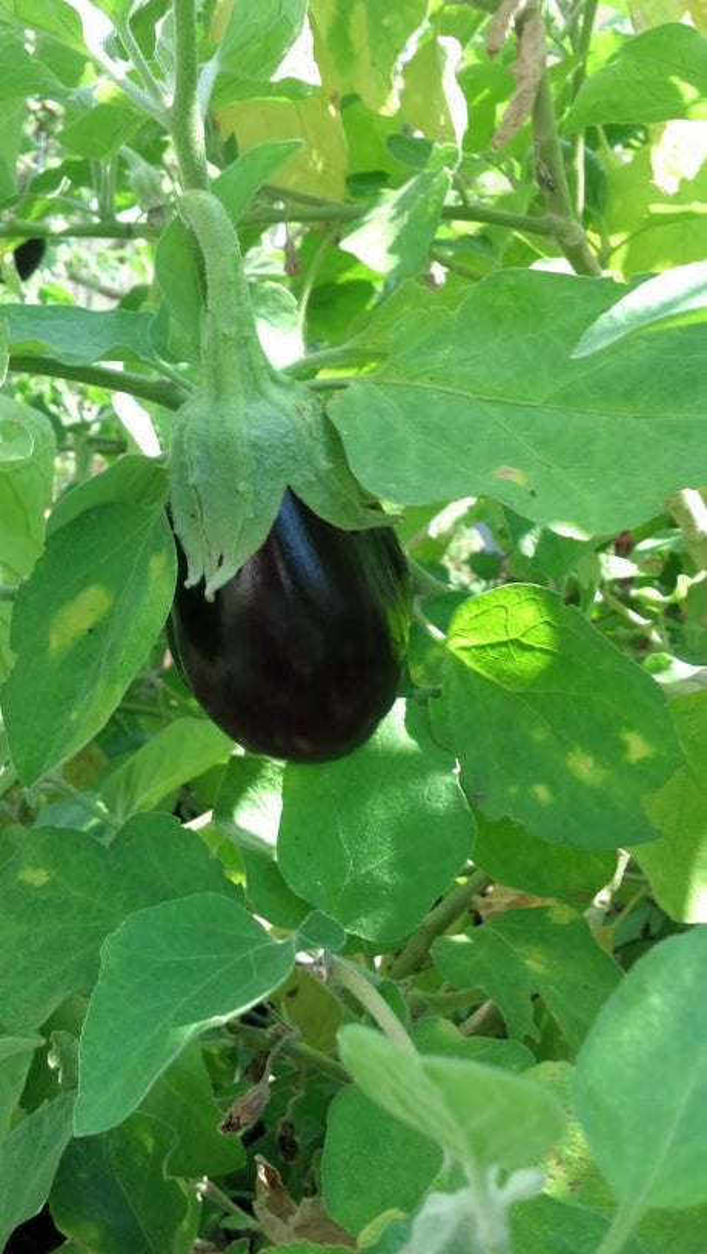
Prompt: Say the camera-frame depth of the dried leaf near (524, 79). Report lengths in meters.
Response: It's about 0.849 meters away.

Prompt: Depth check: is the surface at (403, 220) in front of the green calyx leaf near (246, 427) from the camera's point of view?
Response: no

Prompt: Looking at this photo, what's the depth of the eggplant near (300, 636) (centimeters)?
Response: Roughly 72.0 centimeters from the viewpoint.

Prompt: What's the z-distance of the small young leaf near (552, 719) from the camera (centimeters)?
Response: 74.0 centimeters or so.

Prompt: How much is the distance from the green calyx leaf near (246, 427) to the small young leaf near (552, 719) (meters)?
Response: ~0.147 meters

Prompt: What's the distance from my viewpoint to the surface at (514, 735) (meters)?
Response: The depth is 0.746 meters.

